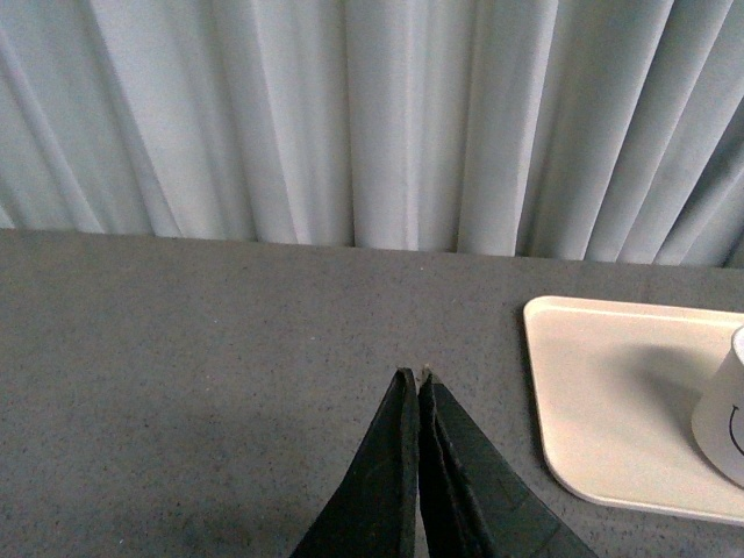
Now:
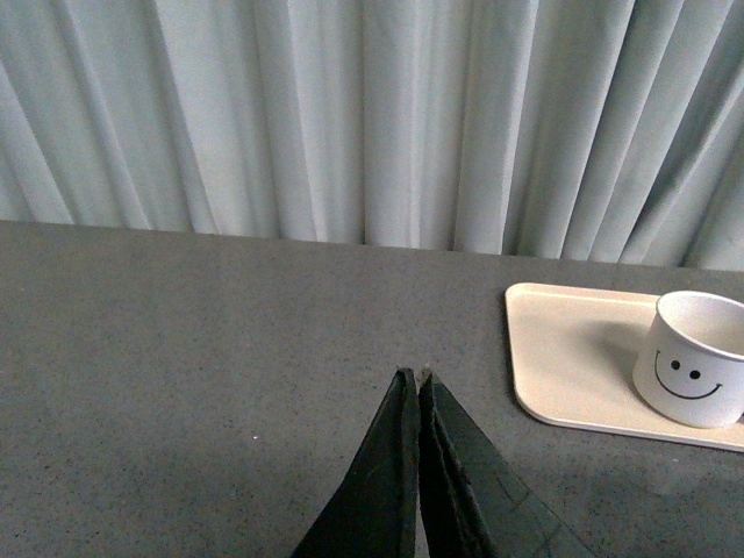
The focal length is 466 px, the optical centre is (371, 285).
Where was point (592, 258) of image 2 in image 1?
[622, 259]
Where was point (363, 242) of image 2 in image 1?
[351, 243]
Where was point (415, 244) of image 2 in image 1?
[412, 244]
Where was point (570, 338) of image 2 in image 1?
[607, 370]
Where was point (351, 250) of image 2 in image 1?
[338, 255]
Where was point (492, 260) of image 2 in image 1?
[504, 265]
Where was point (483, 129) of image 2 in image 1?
[493, 109]
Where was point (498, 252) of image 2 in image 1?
[510, 253]
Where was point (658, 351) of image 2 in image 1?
[735, 406]
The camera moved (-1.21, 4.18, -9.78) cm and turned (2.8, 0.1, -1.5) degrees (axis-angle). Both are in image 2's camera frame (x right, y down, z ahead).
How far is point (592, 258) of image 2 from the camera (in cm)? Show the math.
Match in image 1: (622, 259)
Lens distortion: small
Corrected for the turn = (622, 259) rotated by (-2.8, -0.1, 1.5) degrees = (621, 288)
Parallax in y = 288 − 258 = 30 px
Pixels from centre = 288 − 285 = 3 px
Depth = (focal length × move down − pixels from centre × move ahead) ÷ parallax = (466 × 4.18 − 3 × (-9.78)) ÷ 30 = (1947.88 − (-29.34)) ÷ 30 = 1977.22 ÷ 30 = 65.9 cm
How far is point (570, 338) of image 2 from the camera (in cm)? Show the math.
Match in image 1: (607, 370)
Lens distortion: small
Corrected for the turn = (607, 370) rotated by (-2.8, -0.1, 1.5) degrees = (606, 400)
Parallax in y = 400 − 338 = 62 px
Pixels from centre = 400 − 285 = 115 px
Depth = (focal length × move down − pixels from centre × move ahead) ÷ parallax = (466 × 4.18 − 115 × (-9.78)) ÷ 62 = (1947.88 − (-1124.7)) ÷ 62 = 3072.58 ÷ 62 = 49.6 cm
